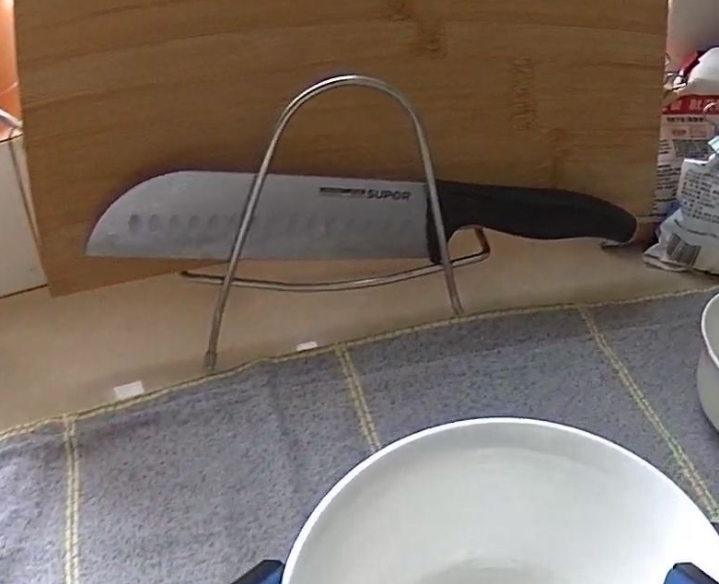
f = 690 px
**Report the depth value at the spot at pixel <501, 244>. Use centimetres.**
Depth: 45.4 centimetres.

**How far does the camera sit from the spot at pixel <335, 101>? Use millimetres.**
I'd say 332 millimetres.

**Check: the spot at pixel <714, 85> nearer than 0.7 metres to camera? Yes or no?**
yes

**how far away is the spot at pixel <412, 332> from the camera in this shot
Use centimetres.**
Roughly 38.3 centimetres.

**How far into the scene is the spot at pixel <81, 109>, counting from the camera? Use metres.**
That's 0.305 metres.

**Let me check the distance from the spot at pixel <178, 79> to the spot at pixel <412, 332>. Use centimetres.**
My estimate is 18.7 centimetres.

